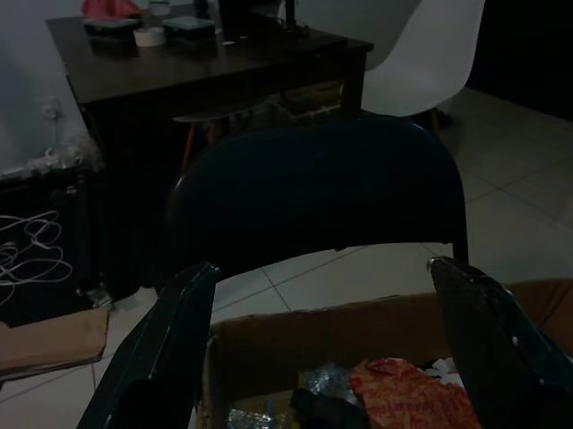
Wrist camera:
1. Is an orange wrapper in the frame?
yes
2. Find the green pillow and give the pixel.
I don't see the green pillow anywhere in the frame.
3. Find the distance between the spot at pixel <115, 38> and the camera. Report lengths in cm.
roughly 99 centimeters
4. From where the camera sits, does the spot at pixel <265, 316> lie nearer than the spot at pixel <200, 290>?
no
